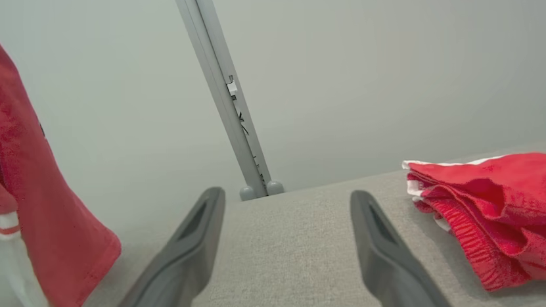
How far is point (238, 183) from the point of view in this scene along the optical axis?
79.6 cm

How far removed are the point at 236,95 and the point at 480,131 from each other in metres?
0.526

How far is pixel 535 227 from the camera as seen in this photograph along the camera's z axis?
0.185 m

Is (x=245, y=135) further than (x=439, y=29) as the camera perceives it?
Yes

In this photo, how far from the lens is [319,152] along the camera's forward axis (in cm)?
73.1

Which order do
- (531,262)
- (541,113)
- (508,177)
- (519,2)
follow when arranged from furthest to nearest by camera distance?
(541,113) → (519,2) → (508,177) → (531,262)

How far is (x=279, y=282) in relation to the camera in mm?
280

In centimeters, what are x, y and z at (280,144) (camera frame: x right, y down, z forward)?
(1.8, -1.9, 73.9)

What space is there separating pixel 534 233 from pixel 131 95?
754 mm

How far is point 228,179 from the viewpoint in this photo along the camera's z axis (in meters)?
0.794

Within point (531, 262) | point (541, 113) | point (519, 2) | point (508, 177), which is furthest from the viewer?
point (541, 113)

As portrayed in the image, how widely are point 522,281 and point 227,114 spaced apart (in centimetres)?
62.2

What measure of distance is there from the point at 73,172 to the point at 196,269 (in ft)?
2.996

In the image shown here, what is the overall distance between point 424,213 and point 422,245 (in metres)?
0.049

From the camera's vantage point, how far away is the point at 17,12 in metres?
0.704

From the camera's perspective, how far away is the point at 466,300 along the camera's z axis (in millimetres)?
210

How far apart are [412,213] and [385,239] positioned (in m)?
0.261

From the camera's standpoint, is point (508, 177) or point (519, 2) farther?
point (519, 2)

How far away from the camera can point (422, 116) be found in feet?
2.181

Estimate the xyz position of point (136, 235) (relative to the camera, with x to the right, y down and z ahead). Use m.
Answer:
(-0.200, 0.120, 0.471)

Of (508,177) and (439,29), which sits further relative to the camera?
(439,29)

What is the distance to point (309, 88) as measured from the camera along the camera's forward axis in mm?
678

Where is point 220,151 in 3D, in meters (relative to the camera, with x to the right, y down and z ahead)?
(-0.123, -0.004, 0.768)
